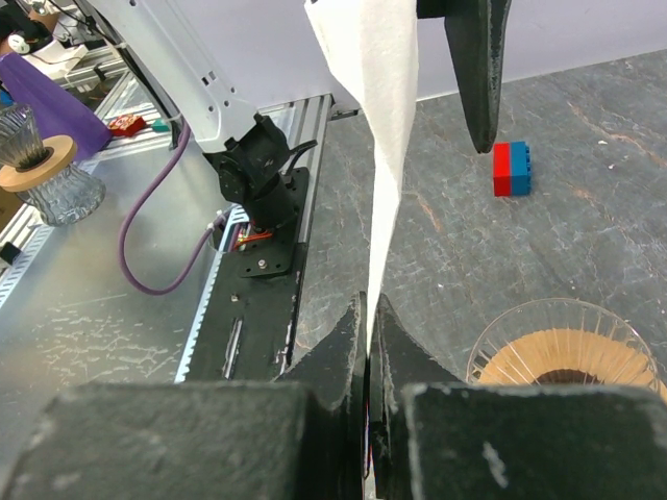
What depth would a depth sensor at the camera report for pixel column 640, row 270?
Answer: It's about 16.2 inches away.
Pixel column 565, row 42 and pixel column 257, row 338: which is further from the camera?
Answer: The farther one is pixel column 565, row 42.
distance camera pixel column 142, row 121
Answer: It's about 37.6 inches away.
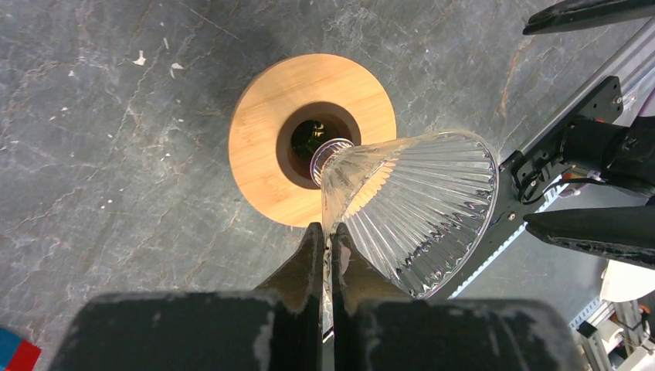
What depth would a depth sensor at the camera report for pixel column 30, row 100?
Answer: It's about 9.2 inches away.
Pixel column 374, row 20 and pixel column 601, row 189: which is further from the camera?
Answer: The farther one is pixel column 601, row 189.
distance camera pixel column 76, row 100
Answer: It's about 9.6 inches away.
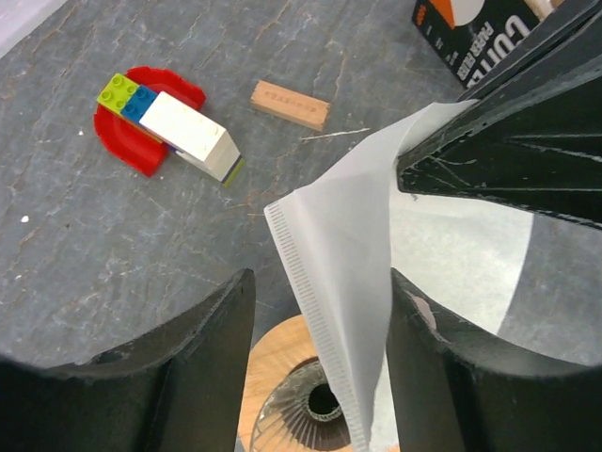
What depth would a depth sensor at the camera report for pixel column 374, row 123?
Answer: It's about 15.7 inches away.
Pixel column 198, row 132 and pixel column 123, row 291: which is further from the camera?
Answer: The farther one is pixel column 123, row 291.
distance camera pixel column 173, row 75
Answer: It's about 15.3 inches away.
